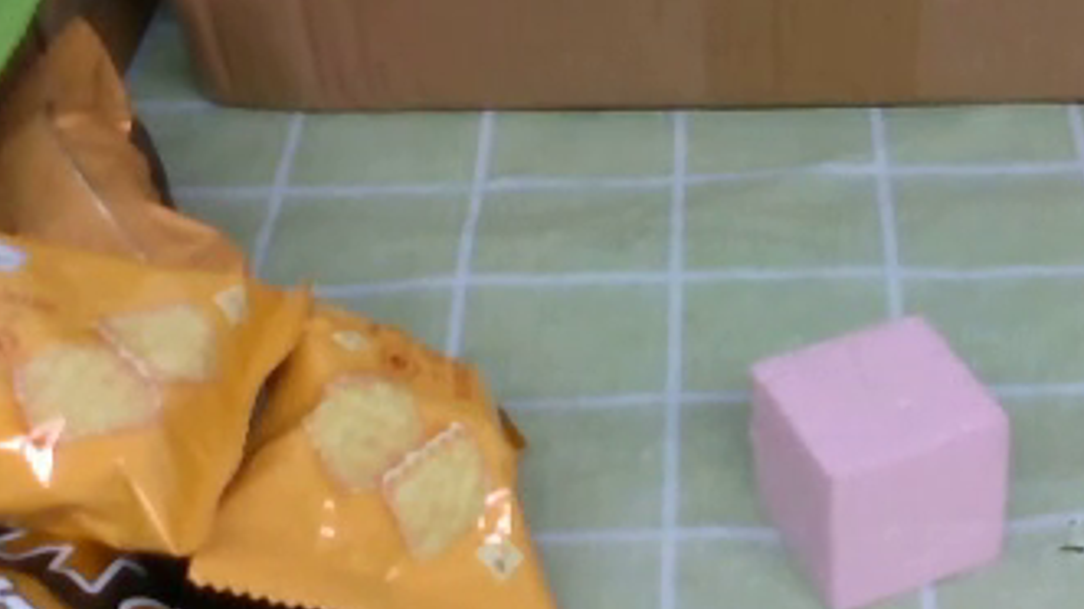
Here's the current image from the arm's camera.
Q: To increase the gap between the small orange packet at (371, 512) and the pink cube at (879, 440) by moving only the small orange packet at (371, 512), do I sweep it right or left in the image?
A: left
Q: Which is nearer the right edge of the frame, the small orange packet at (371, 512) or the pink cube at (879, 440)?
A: the pink cube
